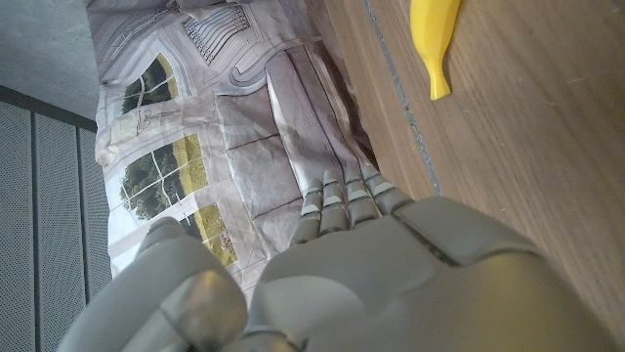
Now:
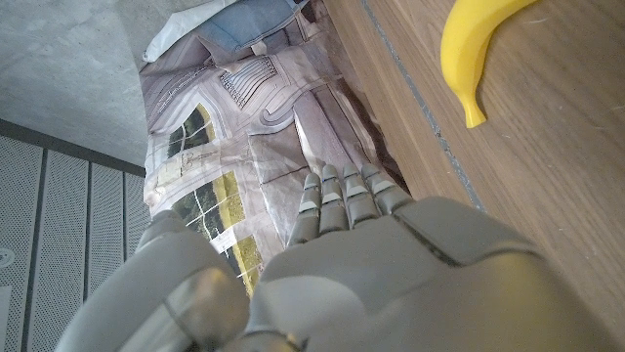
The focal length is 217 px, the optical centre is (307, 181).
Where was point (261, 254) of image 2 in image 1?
[224, 223]
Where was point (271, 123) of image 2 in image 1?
[242, 84]
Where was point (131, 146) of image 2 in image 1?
[84, 97]
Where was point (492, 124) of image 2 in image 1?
[455, 97]
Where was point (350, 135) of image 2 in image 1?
[324, 104]
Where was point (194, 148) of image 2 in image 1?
[154, 104]
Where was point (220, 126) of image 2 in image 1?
[184, 82]
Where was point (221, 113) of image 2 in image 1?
[185, 68]
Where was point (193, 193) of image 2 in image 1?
[151, 154]
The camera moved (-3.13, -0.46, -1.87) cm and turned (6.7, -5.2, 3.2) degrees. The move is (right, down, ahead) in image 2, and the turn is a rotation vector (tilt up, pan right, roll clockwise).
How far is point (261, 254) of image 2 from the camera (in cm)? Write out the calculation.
In image 1: (224, 223)
Lens distortion: small
With the camera's turn undone = (224, 223) rotated by (-6.7, 5.2, -3.2) degrees = (247, 252)
Parallax in x = 247 - 261 = -14 px
Pixels from centre = 247 - 307 = -60 px
Depth = (focal length × move right - pixels from centre × move ahead) / parallax = (217 × (-3.13) - (-60) × (-1.87)) / (-14) = (-679.21 - 112.2) / (-14) = -791.41 / (-14) = 56.5 cm
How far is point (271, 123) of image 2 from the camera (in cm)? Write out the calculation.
In image 1: (242, 84)
Lens distortion: small, but non-square pixels can throw off triangulation
Depth ≈ 72.6 cm
